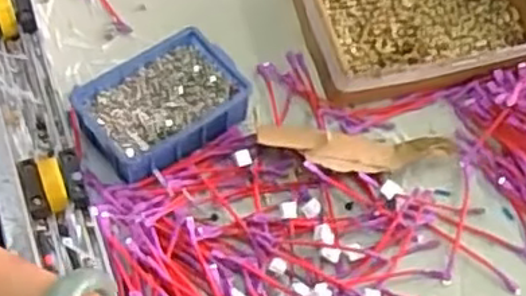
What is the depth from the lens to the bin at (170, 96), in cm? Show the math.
Edges: (91, 144), (235, 65)
Actual size parallel to the image plane ≈ 15.8 cm
Size in pixels = √((235 - 91)² + (144 - 65)²) = 164 px
Focal length ≈ 770 px
Distance = focal length · actual size / size in pixels = 770 · 15.8 / 164 = 74.2 cm
